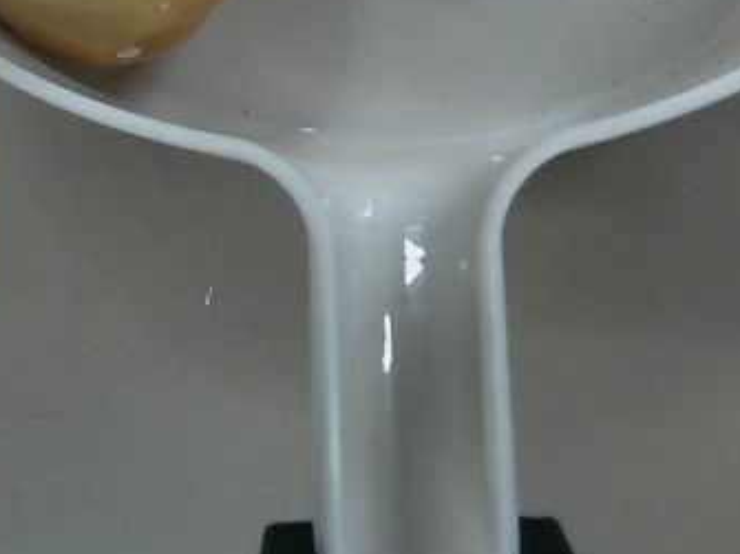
Q1. Find the distance between the surface at column 524, row 201 and the camera.
A1. 24.1 cm

Q2. Find out if the surface at column 513, row 365 is farther than 10 cm from the camera
Write 1 for yes and 0 for no.
A2. 1

Q3. Depth-wise, which is further back, the surface at column 36, row 486 or the surface at column 372, row 164?
A3. the surface at column 36, row 486

Q4. For this image, determine the depth of the surface at column 736, row 422.
A4. 24.3 cm

Q5. Could you estimate how far the surface at column 606, row 378 is from the camera?
A5. 24.3 cm

Q6. How far into the scene is the surface at column 195, row 367, counting from the camera?
A6. 24.8 cm

Q7. Quick check: how far is the surface at column 513, row 365 from the surface at column 736, row 422?
A7. 5.3 cm

